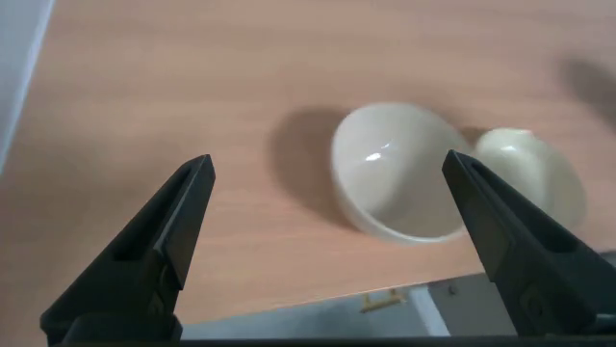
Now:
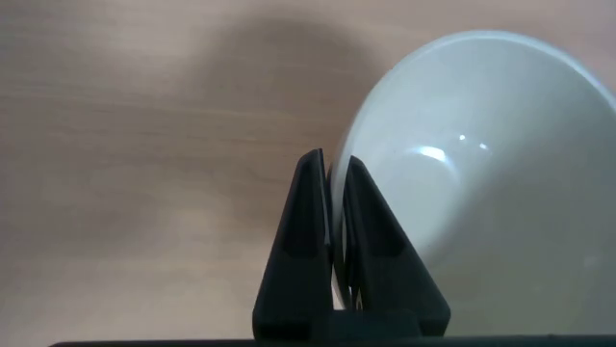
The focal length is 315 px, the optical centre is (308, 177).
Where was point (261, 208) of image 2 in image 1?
[304, 215]
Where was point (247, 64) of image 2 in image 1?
[281, 137]
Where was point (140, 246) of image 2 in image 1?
[240, 241]
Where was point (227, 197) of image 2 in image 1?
[284, 210]
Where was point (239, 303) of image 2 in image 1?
[301, 270]
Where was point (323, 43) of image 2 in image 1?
[322, 120]
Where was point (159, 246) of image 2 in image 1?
[250, 240]
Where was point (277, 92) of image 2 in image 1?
[301, 150]
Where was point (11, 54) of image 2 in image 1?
[160, 148]
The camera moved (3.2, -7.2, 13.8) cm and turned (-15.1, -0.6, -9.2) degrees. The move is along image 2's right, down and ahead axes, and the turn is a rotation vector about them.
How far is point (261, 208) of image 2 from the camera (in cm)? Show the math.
Match in image 1: (304, 215)
Lens distortion: small
Corrected for the turn = (304, 215) rotated by (15.1, 0.6, 9.2) degrees = (308, 131)
Parallax in y = 131 - 208 = -77 px
Pixels from centre = 131 - 177 = -46 px
Depth = (focal length * move down - pixels from centre * move ahead) / parallax = (315 * (-7.2) - (-46) * 13.8) / (-77) = (-2268 - (-634.8)) / (-77) = -1633.2 / (-77) = 21.2 cm
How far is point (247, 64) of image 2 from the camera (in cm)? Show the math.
Match in image 1: (281, 137)
Lens distortion: small
Corrected for the turn = (281, 137) rotated by (15.1, 0.6, 9.2) degrees = (297, 44)
Parallax in x = 297 - 247 = 50 px
Pixels from centre = 297 - 308 = -11 px
Depth = (focal length * move right - pixels from centre * move ahead) / parallax = (315 * 3.2 - (-11) * 13.8) / 50 = (1008 - (-151.8)) / 50 = 1159.8 / 50 = 23.2 cm
